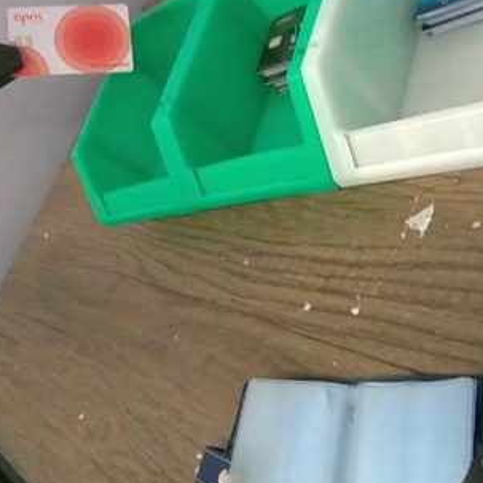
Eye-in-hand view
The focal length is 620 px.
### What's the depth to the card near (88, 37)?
about 44 cm

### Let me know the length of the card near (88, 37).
about 8 cm

